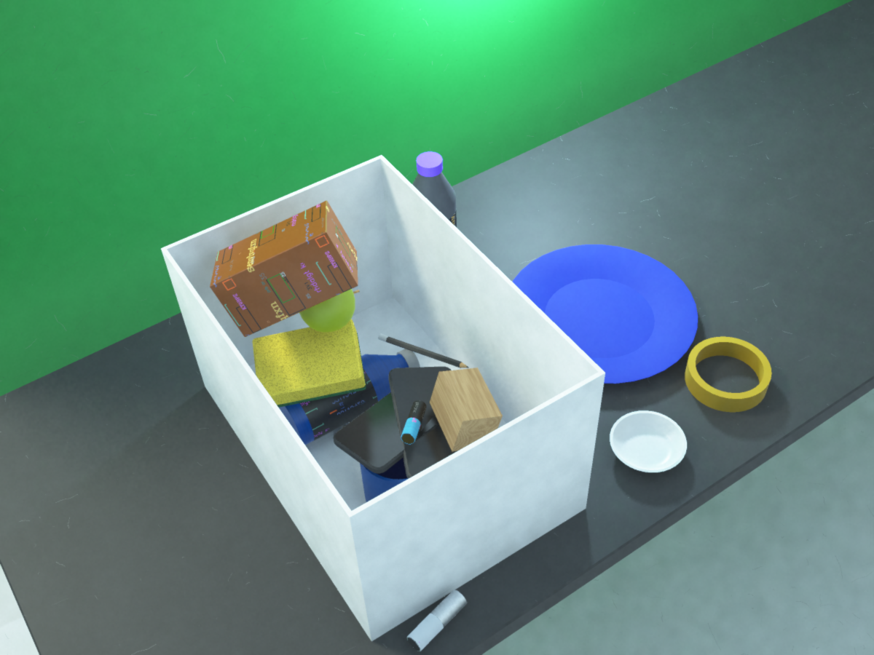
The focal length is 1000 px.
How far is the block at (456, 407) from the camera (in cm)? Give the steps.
True size ≈ 5.9 cm
Opposite edges: (436, 417), (489, 391)
Apparent size = sqrt((489 - 436)^2 + (417 - 391)^2) = 59 px
Distance = focal length * true size / apparent size = 1000 * 5.9 / 59 = 100.0 cm
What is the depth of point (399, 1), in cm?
131.8
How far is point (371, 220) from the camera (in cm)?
115.2
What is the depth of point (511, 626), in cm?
97.1
